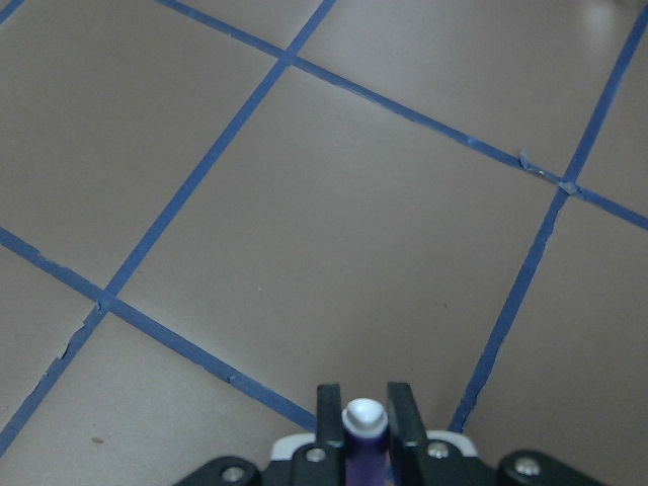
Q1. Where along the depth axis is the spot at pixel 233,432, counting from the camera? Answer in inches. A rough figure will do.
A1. ~12 in

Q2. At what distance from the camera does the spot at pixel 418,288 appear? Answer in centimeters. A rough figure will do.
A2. ~33 cm

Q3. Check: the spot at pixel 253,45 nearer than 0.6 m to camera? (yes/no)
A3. Yes

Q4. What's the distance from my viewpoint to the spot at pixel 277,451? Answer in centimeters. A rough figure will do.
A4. ~13 cm

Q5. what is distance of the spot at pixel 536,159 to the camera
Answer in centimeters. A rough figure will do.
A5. ~36 cm

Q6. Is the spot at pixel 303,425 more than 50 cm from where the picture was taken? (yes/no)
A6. No

